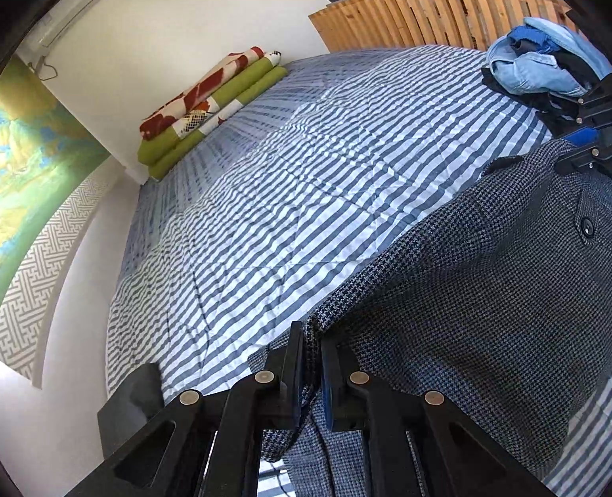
* **the blue-and-white striped quilt near 269,201 z-depth:** 42.3 cm.
* **line length point 319,239 to the blue-and-white striped quilt near 269,201:** 14.9 cm.
* **real distance point 220,273 to point 150,280:** 29.1 cm.
